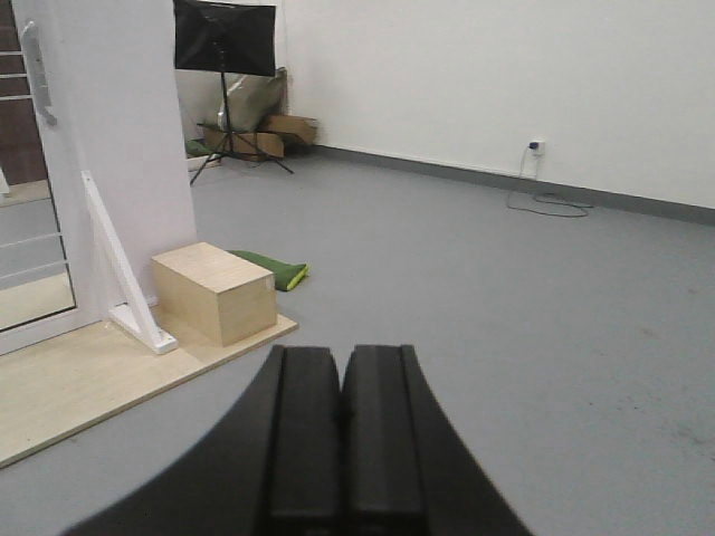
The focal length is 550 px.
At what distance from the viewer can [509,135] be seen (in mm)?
3605

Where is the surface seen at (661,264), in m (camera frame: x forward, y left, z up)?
(2.473, -1.400, -0.082)

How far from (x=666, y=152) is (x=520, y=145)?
2.773 ft

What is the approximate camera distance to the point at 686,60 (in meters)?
2.824

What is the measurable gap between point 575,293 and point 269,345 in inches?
48.36

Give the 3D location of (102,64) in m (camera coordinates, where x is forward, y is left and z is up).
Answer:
(1.883, 0.825, 0.615)

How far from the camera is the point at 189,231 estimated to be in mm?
2231

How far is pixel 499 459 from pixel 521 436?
11.1cm

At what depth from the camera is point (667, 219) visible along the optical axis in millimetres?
3032

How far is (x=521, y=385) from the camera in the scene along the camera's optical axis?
5.373 feet

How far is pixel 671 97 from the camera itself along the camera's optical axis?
2.918 metres

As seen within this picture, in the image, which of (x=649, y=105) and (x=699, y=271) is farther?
(x=649, y=105)

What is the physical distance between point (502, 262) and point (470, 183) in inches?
58.35

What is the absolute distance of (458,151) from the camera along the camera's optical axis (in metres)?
3.912

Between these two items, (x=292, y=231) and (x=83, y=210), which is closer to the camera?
(x=83, y=210)

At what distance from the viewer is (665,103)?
294.6 centimetres
